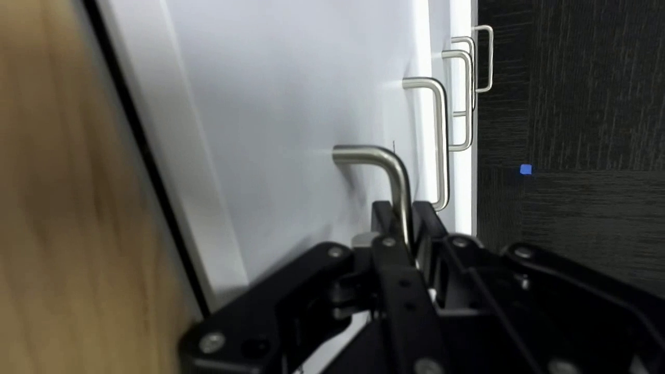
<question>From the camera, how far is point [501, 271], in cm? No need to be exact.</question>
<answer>10 centimetres.</answer>
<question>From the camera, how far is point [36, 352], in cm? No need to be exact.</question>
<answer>6 centimetres.</answer>
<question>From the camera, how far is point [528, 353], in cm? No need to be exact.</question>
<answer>7 centimetres.</answer>
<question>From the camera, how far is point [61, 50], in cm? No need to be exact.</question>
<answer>6 centimetres.</answer>
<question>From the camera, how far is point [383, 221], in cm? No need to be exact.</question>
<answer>15 centimetres.</answer>
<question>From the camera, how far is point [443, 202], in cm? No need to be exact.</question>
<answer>30 centimetres.</answer>
